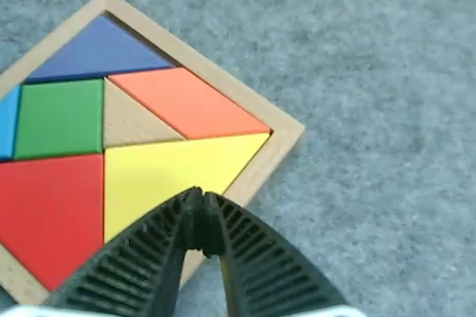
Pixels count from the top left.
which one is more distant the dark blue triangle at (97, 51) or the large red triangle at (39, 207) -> the dark blue triangle
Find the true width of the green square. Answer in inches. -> around 1.4 inches
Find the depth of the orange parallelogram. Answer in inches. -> around 6.6 inches
